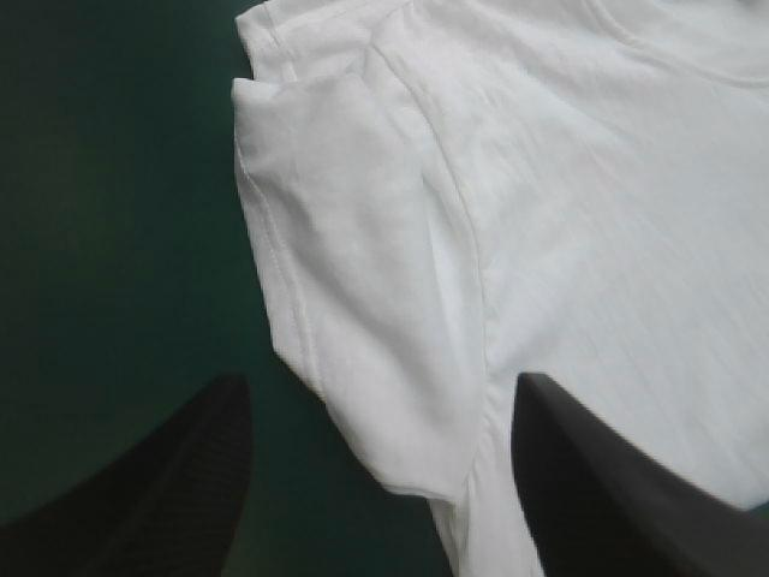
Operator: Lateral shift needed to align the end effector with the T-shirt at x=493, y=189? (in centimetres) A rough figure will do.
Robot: 5 to the right
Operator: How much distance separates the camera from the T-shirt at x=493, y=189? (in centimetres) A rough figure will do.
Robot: 26
